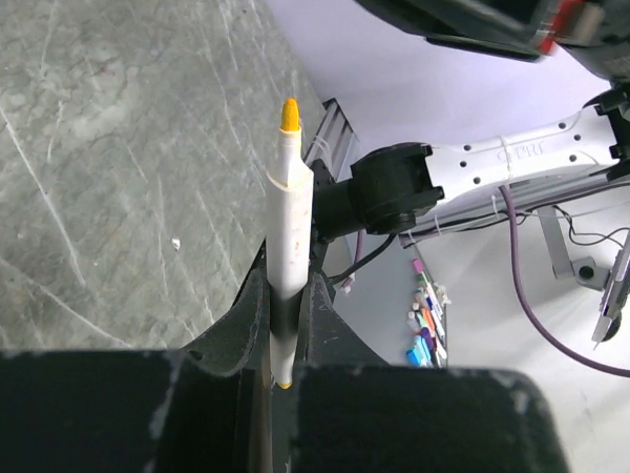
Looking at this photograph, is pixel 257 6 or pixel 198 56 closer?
pixel 198 56

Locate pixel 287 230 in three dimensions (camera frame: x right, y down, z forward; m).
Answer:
(-0.007, -0.002, 0.110)

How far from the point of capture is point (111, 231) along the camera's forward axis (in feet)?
0.877

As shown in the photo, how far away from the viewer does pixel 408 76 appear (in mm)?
661

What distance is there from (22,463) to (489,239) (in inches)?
39.25

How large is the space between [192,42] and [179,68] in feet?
0.158

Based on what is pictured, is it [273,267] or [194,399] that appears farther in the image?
[273,267]

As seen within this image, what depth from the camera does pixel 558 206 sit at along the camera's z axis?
0.731m

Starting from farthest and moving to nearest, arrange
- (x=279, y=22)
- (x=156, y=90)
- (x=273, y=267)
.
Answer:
(x=279, y=22) > (x=156, y=90) > (x=273, y=267)

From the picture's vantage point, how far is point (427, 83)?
66.2 centimetres

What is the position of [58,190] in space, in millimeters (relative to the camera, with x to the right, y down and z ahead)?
(-154, -28, 243)

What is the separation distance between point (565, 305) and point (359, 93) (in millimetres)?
749

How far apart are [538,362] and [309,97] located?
991 millimetres

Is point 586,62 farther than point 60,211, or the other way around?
point 60,211

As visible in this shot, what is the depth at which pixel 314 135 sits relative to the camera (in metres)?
0.602

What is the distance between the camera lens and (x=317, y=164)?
1.837 ft

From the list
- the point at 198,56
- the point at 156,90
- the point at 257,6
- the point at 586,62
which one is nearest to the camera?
the point at 586,62

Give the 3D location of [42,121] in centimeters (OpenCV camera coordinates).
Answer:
(-16.6, -7.0, 24.6)

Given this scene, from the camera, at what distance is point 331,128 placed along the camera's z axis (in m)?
0.663

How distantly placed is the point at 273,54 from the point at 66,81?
34.1 cm

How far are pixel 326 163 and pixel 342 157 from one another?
0.259 ft

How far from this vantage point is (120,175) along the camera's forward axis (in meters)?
0.285

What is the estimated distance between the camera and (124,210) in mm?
280
